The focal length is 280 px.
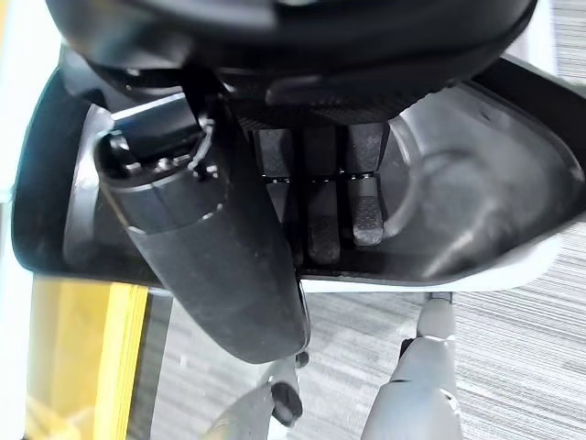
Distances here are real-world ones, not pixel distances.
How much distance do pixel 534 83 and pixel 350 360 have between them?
0.784m

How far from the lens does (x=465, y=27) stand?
4.1 cm

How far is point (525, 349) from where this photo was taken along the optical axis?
63.6cm

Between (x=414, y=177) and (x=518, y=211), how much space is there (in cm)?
5.4

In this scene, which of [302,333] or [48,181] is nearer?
[302,333]

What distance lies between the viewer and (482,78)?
143 millimetres

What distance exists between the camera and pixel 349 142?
0.329ft

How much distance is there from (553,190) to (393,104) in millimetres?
140

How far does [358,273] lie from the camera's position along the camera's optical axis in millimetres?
124

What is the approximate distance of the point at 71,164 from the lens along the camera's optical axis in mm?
185

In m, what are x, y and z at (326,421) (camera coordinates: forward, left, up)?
(0.853, -0.105, -0.599)

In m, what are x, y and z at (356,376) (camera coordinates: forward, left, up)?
(0.779, -0.181, -0.420)

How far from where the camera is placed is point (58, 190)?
0.588 ft

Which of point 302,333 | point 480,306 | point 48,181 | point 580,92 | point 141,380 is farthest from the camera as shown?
point 141,380

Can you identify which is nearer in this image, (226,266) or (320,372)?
(226,266)

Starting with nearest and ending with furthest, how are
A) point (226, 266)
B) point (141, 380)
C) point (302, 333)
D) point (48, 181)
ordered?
1. point (226, 266)
2. point (302, 333)
3. point (48, 181)
4. point (141, 380)

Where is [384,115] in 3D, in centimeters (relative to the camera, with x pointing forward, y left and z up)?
(6.8, -2.2, 2.7)

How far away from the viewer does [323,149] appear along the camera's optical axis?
103mm

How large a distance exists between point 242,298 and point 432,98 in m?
0.150

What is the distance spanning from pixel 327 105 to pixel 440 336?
544 millimetres

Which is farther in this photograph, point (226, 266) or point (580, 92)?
point (580, 92)

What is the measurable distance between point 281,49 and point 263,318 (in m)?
0.056

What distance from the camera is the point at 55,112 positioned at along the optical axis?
17.7 centimetres
